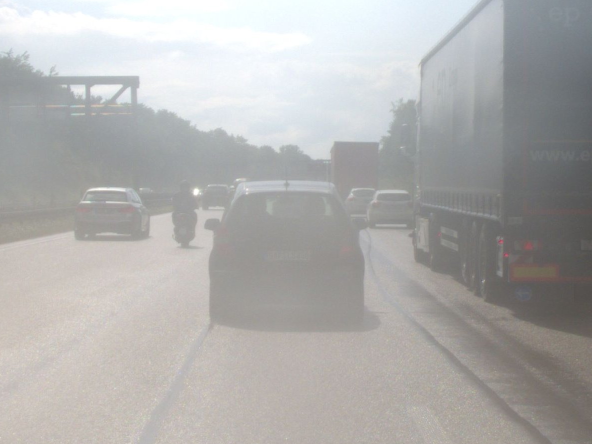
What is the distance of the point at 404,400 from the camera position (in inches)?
474

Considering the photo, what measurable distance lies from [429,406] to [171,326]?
6764 mm

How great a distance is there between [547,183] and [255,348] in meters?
5.01

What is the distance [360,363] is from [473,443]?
476 centimetres

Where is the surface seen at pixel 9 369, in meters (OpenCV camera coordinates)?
(-2.33, 1.19, 14.00)

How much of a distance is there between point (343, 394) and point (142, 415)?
1.67 m

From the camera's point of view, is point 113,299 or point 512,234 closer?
point 512,234

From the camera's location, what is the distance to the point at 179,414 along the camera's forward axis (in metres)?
11.4

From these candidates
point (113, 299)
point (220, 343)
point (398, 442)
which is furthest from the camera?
point (113, 299)

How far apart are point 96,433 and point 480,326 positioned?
8.77 metres

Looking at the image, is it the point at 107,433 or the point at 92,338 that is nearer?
the point at 107,433

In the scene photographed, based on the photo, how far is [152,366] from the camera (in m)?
14.1

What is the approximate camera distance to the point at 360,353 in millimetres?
15347

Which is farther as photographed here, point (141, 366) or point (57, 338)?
point (57, 338)

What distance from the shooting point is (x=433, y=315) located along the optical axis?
64.5 feet

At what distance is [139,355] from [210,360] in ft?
2.45

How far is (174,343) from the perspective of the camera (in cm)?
1607

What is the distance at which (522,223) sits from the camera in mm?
19446

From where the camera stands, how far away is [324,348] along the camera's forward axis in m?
16.0

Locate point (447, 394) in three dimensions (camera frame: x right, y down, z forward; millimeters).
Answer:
(1104, 1244, 12459)

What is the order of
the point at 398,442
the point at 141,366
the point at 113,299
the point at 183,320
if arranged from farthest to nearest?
1. the point at 113,299
2. the point at 183,320
3. the point at 141,366
4. the point at 398,442

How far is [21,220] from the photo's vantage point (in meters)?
50.2

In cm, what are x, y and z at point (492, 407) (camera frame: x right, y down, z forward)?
(137, 128, 1196)
